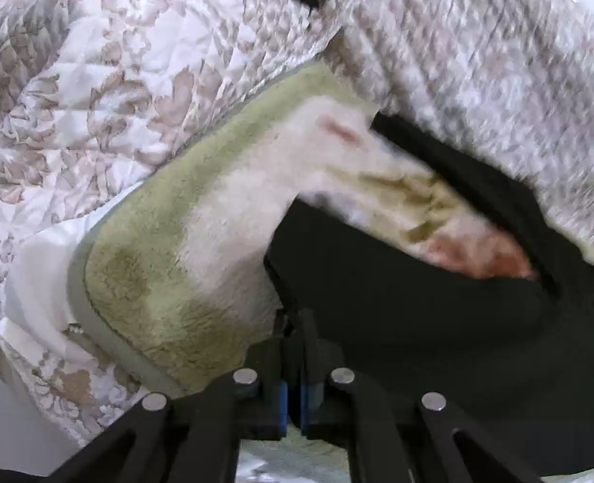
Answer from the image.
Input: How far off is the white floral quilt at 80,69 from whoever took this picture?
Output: Roughly 129 mm.
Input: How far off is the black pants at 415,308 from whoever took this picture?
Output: Roughly 179 mm.
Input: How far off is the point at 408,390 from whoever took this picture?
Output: Roughly 141 mm.
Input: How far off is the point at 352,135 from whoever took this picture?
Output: Roughly 330 mm.
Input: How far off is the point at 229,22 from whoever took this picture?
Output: Roughly 213 mm.
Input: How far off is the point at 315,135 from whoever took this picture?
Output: Roughly 289 mm.
